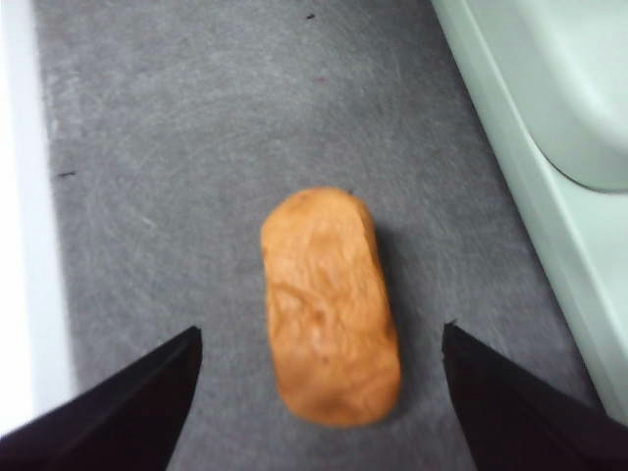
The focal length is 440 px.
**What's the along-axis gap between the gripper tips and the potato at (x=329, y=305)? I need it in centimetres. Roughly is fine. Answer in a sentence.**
The approach depth from the fingertips to the potato at (x=329, y=305) is about 4 centimetres.

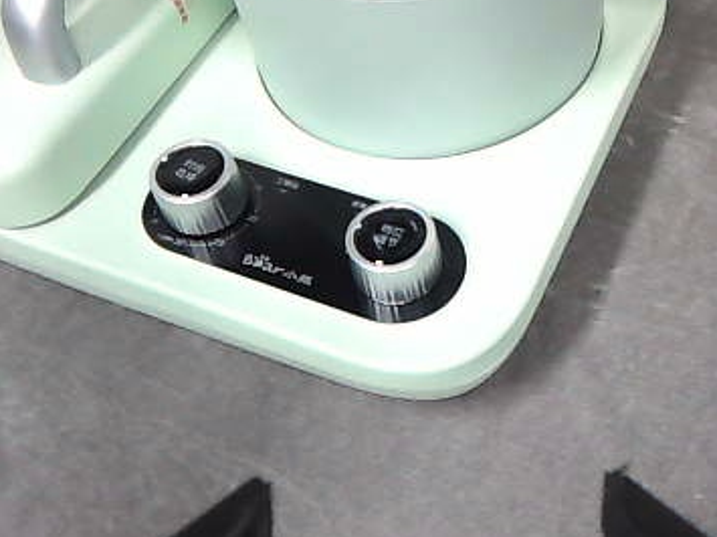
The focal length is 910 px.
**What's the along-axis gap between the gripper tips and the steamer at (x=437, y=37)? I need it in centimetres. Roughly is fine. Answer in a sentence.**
The approach depth from the fingertips to the steamer at (x=437, y=37) is about 22 centimetres.

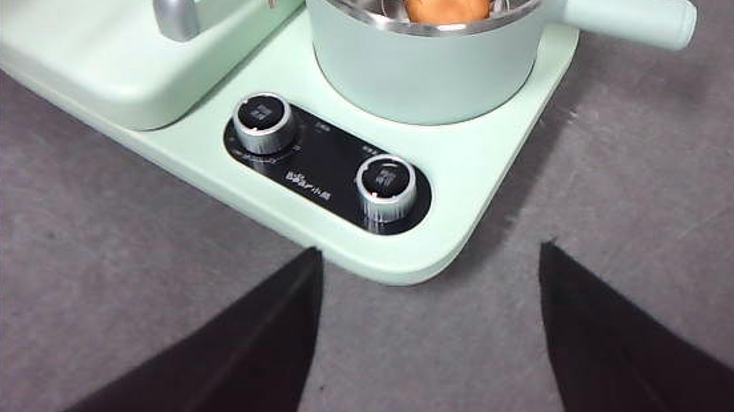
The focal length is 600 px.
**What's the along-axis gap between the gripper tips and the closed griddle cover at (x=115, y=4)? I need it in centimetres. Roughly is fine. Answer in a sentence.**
The approach depth from the fingertips to the closed griddle cover at (x=115, y=4) is about 28 centimetres.

